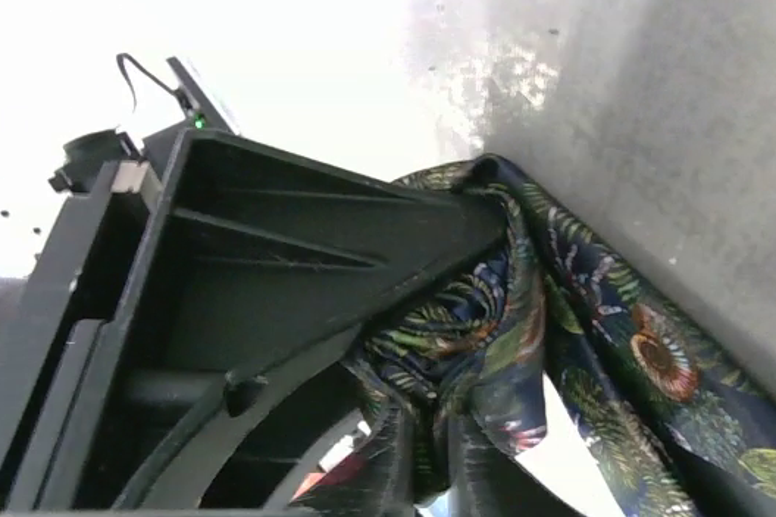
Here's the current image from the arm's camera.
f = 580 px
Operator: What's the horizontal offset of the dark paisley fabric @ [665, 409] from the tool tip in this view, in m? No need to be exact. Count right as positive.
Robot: +0.05
